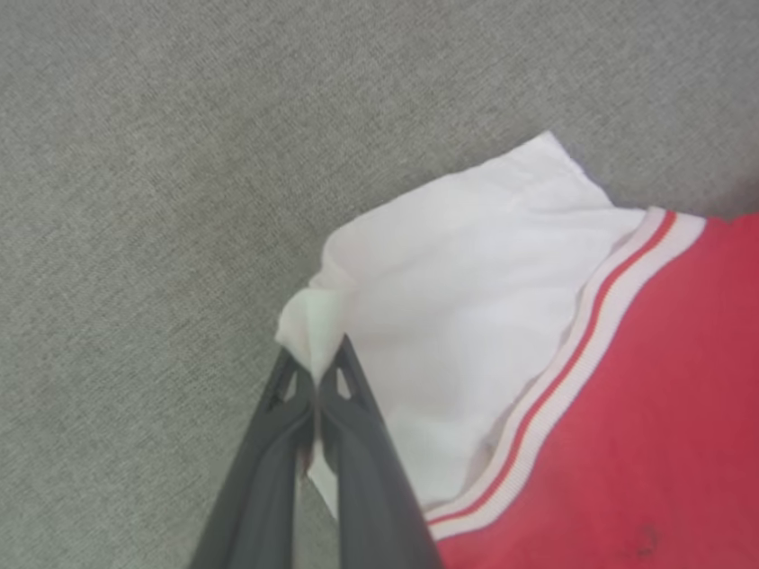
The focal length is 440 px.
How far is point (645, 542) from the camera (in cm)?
16.2
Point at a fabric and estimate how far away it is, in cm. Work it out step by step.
Position in the image: (458, 268)
Opposite edges: (343, 227), (549, 361)
Span in the image = sqrt((549 - 343)^2 + (361 - 227)^2) = 246 px
Real span ≈ 8.8 cm
Distance = focal length * real span / span in the image = 440 * 8.8 / 246 = 15.7 cm
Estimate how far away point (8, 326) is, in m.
0.159
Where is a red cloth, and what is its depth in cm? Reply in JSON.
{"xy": [713, 504], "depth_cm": 16.7}
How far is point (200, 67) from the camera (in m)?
0.158
